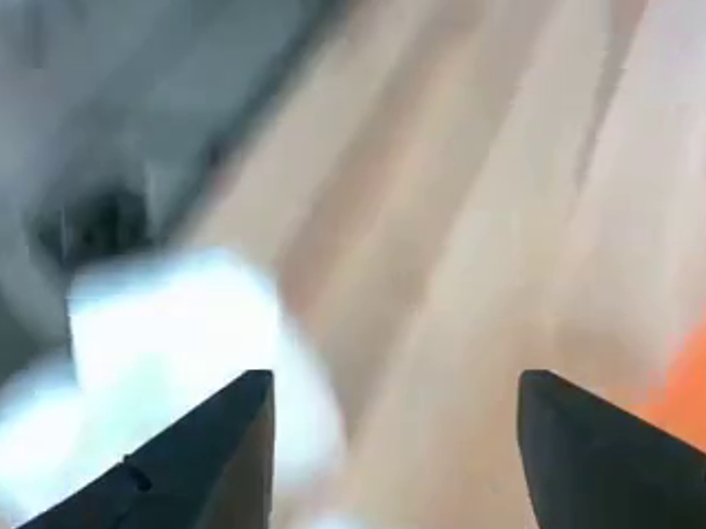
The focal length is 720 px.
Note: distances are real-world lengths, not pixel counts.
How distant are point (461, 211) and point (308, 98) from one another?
15.1 cm

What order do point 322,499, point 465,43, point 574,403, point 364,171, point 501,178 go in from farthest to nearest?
point 465,43 → point 364,171 → point 501,178 → point 322,499 → point 574,403

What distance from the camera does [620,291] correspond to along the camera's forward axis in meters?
0.267

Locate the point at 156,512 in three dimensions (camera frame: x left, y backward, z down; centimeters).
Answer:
(1.8, -6.4, 2.2)

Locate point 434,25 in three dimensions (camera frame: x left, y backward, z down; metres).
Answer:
(-0.049, -0.443, -0.145)

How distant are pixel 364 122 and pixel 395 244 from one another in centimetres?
10.0

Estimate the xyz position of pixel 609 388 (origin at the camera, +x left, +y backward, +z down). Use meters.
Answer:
(-0.086, -0.241, 0.041)

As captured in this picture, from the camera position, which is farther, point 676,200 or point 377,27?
point 377,27

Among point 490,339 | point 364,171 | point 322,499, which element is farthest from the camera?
point 364,171

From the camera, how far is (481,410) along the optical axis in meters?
0.251

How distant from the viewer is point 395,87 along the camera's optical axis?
40.9cm

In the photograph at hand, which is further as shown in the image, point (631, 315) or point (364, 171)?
point (364, 171)

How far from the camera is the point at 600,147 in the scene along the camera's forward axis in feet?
1.059

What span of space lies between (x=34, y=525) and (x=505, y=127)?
0.322 m

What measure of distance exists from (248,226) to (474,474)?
0.183 m

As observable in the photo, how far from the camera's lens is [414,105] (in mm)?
391

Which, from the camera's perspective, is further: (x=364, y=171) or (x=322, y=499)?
(x=364, y=171)

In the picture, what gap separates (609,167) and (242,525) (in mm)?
269

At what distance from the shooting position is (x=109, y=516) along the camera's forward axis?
0.207ft

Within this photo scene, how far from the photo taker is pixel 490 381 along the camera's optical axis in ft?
0.847

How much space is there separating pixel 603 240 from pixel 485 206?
55 mm

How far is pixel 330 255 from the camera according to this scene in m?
0.331

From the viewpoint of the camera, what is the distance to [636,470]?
0.072 m
